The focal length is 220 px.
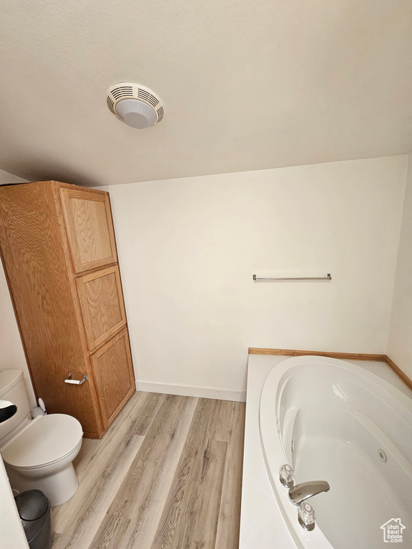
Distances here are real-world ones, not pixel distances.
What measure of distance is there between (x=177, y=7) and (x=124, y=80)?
1.08 ft

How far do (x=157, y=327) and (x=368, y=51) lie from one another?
81.7 inches

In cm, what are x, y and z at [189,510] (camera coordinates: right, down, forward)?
(-9, 133, 126)

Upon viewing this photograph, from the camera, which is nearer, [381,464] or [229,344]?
[381,464]

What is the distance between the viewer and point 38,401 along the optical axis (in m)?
1.76

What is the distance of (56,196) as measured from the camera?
1.34 m

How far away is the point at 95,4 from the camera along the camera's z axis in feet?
2.19

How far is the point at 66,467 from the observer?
4.39 feet

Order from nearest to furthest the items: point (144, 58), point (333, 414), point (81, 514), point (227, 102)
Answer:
point (144, 58) < point (227, 102) < point (81, 514) < point (333, 414)

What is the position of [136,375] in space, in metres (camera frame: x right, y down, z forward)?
(-0.69, 1.01, 2.24)

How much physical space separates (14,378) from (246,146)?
2.11m

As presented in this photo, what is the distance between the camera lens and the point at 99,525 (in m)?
1.21

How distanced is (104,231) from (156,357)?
123 cm

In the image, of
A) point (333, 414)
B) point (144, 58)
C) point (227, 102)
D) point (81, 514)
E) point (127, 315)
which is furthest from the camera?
point (127, 315)

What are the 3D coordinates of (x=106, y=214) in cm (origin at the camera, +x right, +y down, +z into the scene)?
(-81, -48, 181)

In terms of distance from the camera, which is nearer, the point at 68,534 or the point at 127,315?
the point at 68,534

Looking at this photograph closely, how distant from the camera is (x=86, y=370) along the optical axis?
1586 millimetres

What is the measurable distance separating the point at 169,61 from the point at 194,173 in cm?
84

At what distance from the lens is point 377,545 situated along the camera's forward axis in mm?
1014

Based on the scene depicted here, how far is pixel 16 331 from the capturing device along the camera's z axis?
65.5 inches

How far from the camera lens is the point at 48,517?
3.61ft

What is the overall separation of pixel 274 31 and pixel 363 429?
2.07 metres

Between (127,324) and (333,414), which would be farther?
(127,324)
